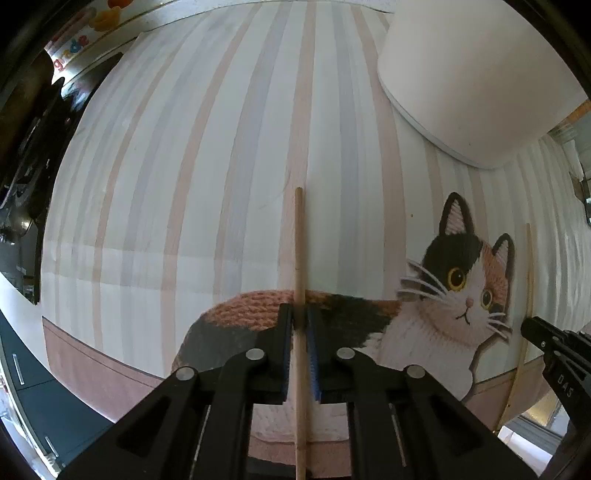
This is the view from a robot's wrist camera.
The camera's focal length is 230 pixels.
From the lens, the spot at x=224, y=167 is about 14 cm away.
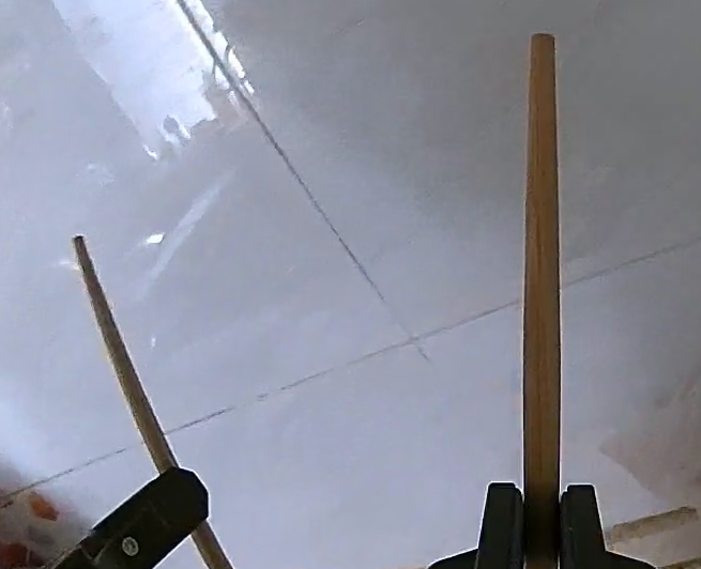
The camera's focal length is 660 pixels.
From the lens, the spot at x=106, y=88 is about 27 cm away.
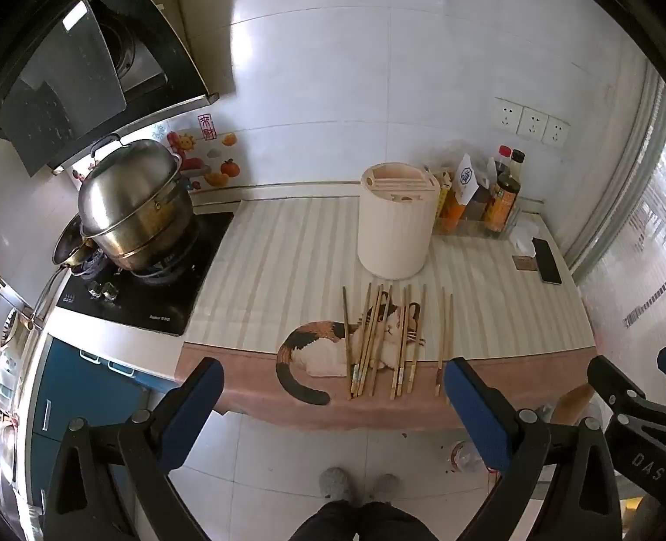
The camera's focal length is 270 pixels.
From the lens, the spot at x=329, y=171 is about 70 cm away.
